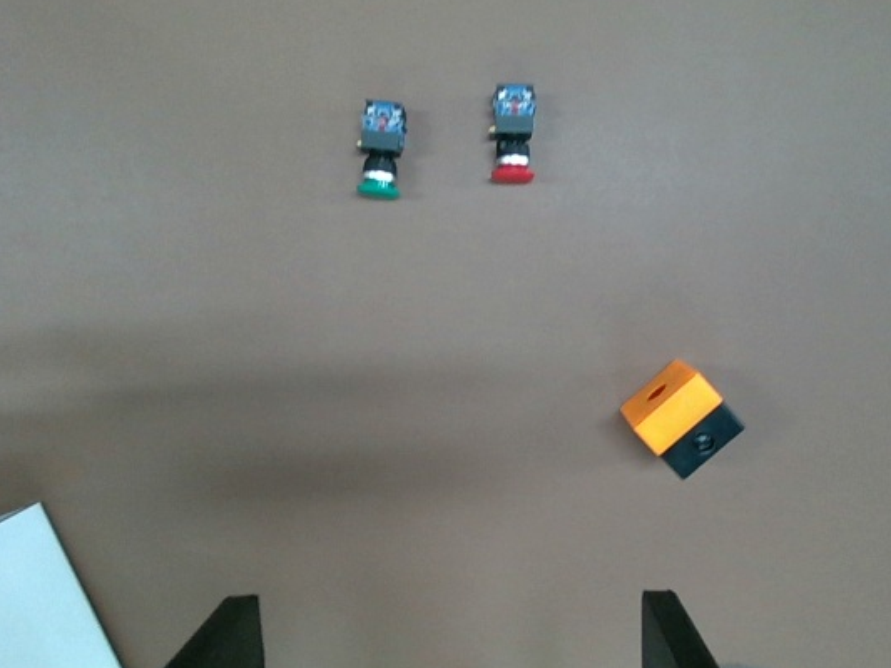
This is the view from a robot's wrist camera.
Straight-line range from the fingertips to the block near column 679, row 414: 0.417 meters.
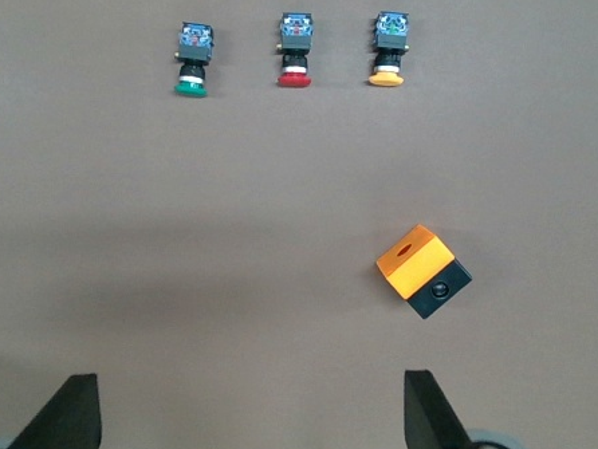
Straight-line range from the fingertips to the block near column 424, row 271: 0.429 meters.
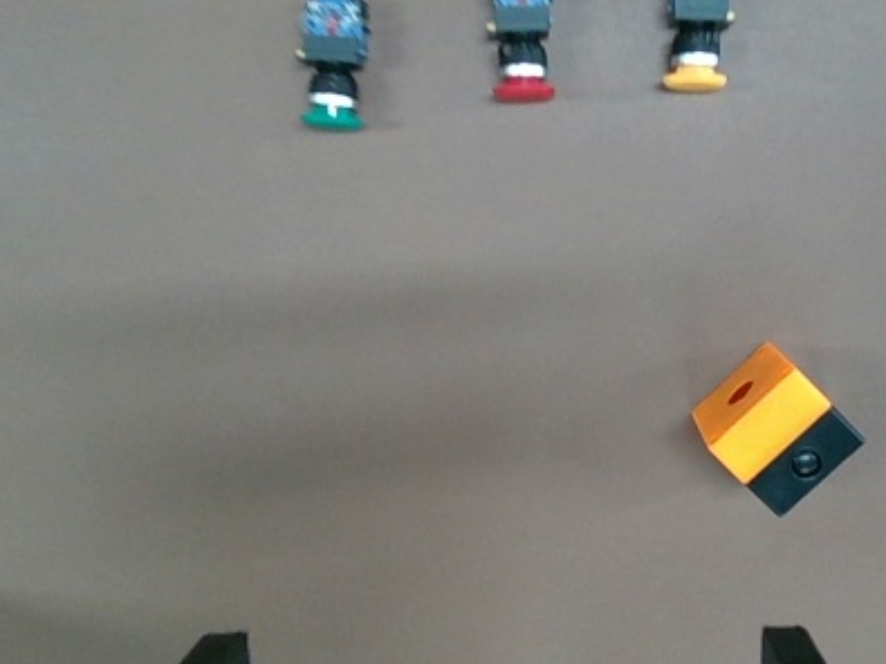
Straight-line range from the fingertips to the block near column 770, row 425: 0.379 meters.
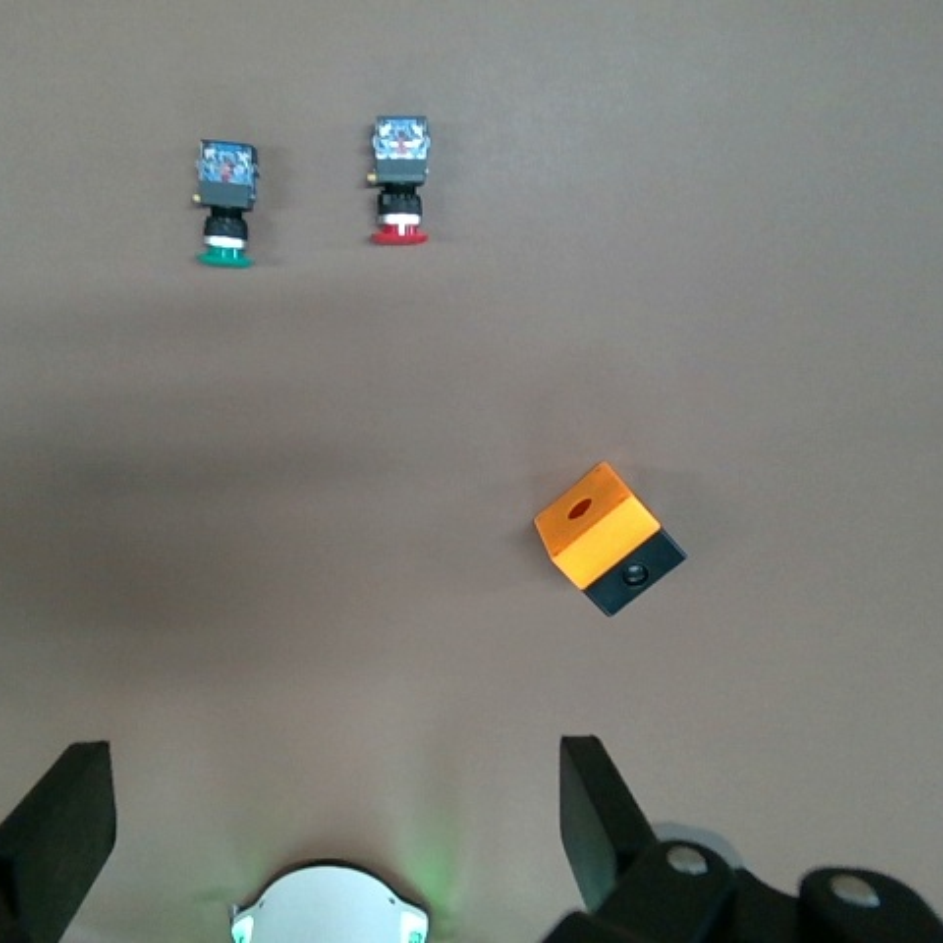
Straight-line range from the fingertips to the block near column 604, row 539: 0.393 meters.
